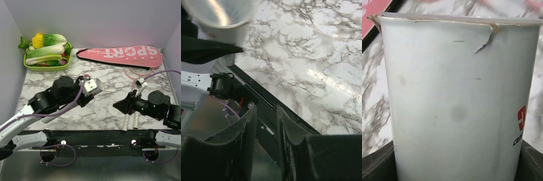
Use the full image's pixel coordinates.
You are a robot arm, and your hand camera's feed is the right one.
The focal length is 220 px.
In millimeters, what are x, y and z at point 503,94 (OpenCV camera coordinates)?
(19, 1, 82)

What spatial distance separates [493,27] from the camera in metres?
0.074

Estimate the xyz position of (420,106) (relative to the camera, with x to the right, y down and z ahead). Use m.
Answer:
(-0.012, 0.006, 0.084)

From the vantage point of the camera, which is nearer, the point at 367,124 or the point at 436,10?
the point at 367,124

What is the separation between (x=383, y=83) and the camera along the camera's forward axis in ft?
1.816

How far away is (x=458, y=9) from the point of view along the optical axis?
0.560 meters

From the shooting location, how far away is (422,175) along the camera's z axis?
89 mm

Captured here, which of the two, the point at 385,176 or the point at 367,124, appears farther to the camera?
the point at 367,124

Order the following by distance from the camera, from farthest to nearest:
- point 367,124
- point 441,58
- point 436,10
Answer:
point 436,10, point 367,124, point 441,58

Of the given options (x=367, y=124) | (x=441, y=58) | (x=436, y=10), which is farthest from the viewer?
(x=436, y=10)

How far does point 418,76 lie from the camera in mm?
82

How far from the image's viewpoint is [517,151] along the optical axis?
0.325 feet

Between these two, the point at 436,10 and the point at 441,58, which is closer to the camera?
the point at 441,58

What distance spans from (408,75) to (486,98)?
3.0 cm

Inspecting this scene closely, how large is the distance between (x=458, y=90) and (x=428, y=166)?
34mm

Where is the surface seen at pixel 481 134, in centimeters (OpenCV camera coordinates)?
(1.1, 1.7, 8.2)

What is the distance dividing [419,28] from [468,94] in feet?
0.091

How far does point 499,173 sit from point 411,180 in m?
0.038

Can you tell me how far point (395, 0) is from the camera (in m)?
0.608

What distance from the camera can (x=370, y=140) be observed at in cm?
51.3

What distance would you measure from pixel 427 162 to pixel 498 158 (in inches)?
1.13

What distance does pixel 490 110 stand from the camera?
8.1 centimetres

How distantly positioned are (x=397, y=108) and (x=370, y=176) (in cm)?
2.8
